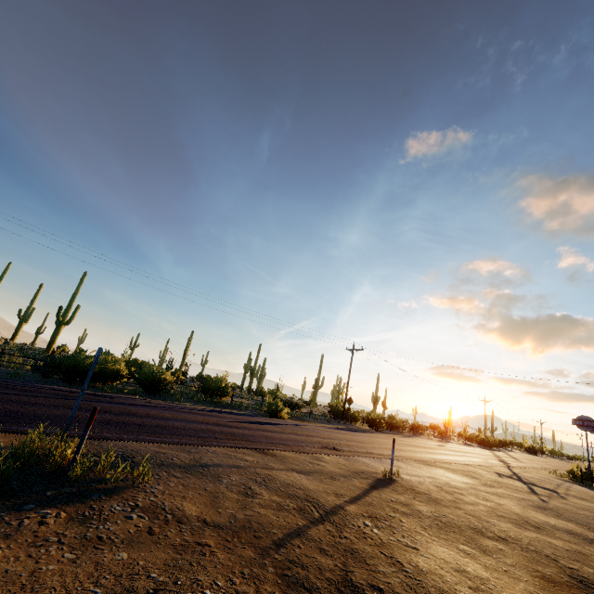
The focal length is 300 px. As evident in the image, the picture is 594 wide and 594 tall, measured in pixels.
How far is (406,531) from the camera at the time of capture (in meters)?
5.15

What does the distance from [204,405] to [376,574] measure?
16946mm

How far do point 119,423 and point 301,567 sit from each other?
21.4ft

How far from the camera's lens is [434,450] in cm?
2089

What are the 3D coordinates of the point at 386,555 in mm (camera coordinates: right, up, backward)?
(1237, -3570, -4102)

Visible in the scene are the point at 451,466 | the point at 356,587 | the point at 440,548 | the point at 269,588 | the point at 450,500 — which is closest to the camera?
the point at 269,588

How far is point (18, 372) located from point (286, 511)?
48.4 feet

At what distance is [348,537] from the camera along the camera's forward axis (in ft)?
14.4

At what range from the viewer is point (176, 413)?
474 inches

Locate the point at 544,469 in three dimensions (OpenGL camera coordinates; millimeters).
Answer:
(21575, -15018, -25906)

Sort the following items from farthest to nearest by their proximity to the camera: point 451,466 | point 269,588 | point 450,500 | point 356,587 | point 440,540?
point 451,466
point 450,500
point 440,540
point 356,587
point 269,588

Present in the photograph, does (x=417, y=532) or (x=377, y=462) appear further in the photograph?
(x=377, y=462)

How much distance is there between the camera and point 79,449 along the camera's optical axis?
14.3ft

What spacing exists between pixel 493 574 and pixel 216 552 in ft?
13.6

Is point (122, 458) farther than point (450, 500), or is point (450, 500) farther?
point (450, 500)

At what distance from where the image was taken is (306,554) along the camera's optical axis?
3680mm

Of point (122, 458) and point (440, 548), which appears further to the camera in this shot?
point (122, 458)

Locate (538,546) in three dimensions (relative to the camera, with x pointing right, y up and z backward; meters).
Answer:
(4.91, -5.06, -6.03)

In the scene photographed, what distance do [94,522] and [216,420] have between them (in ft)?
30.6

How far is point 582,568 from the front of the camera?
17.9ft

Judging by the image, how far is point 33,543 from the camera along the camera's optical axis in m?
2.81

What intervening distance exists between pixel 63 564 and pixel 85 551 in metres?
0.26

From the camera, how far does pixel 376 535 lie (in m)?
4.73
